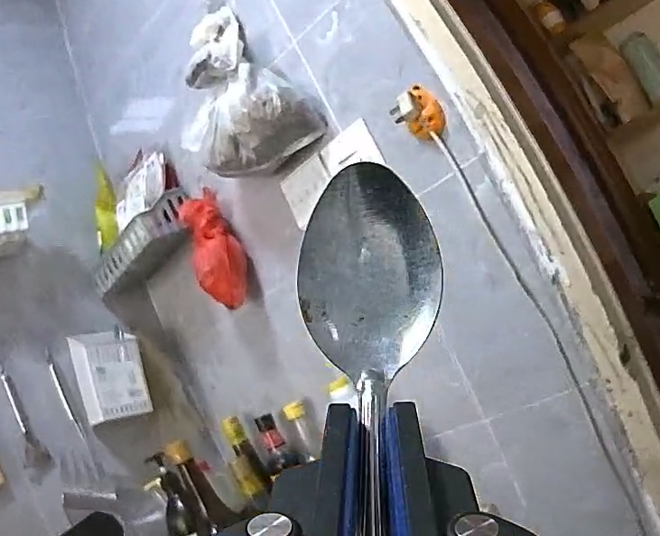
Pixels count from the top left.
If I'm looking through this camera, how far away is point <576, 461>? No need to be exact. Approximately 61 cm.
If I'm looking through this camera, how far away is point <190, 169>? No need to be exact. Approximately 96 cm.
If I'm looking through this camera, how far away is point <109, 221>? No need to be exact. Approximately 98 cm.
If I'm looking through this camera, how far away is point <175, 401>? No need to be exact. Approximately 101 cm.
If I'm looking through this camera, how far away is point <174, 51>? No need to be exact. Approximately 94 cm.
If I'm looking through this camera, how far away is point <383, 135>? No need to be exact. Approximately 71 cm.
